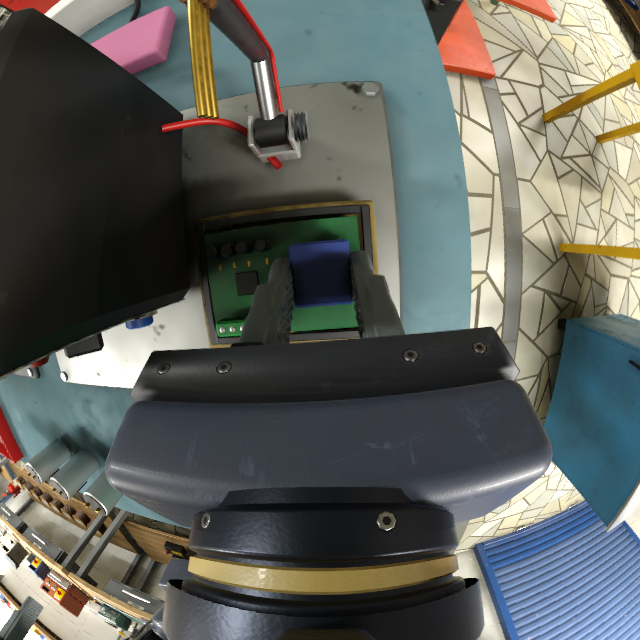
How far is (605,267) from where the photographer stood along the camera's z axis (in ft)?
3.18

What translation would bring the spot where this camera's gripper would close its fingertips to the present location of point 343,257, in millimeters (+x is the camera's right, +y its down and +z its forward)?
(11, -3, -16)

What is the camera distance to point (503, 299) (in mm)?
1055

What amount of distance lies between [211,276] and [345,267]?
9.1 centimetres

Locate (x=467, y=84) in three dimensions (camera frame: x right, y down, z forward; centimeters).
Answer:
(65.7, -104.9, 82.8)

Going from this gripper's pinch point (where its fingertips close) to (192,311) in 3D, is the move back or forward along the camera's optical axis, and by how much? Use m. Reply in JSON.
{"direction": "forward", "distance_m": 0.059}

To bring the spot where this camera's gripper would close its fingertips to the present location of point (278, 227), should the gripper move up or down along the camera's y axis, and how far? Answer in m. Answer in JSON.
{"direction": "up", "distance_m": 0.028}

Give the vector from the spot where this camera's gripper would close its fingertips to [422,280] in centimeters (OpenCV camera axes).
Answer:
(8.1, -0.2, 5.4)

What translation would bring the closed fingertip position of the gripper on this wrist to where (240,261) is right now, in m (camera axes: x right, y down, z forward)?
(-0.052, -0.008, 0.013)

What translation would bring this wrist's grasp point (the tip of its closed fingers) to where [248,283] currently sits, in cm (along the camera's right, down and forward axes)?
(-4.6, 0.6, 1.4)

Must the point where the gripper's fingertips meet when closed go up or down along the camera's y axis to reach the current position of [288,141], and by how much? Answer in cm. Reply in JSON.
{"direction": "up", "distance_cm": 8.8}

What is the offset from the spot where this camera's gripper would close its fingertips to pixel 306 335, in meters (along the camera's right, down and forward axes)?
(-0.010, 0.040, 0.029)

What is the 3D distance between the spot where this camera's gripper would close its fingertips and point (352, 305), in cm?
3.3

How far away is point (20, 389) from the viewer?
28.0cm

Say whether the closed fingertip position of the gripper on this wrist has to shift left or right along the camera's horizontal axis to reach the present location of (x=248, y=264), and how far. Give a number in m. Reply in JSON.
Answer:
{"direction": "left", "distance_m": 0.046}

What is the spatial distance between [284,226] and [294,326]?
0.210 feet

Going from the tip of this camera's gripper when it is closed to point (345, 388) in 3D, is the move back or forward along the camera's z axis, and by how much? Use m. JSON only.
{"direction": "back", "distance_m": 0.096}

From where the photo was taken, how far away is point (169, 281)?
17.7 cm

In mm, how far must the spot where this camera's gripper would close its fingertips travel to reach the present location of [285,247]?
29
